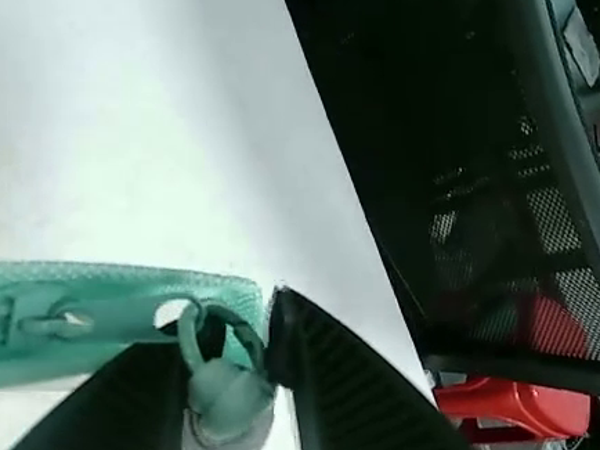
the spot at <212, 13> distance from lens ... 47.4 centimetres
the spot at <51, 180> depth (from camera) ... 36.6 centimetres
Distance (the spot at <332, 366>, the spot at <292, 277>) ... 36.0 centimetres
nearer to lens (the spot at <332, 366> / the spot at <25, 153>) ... the spot at <332, 366>
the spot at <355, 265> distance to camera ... 53.0 centimetres
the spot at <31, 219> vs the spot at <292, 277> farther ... the spot at <292, 277>
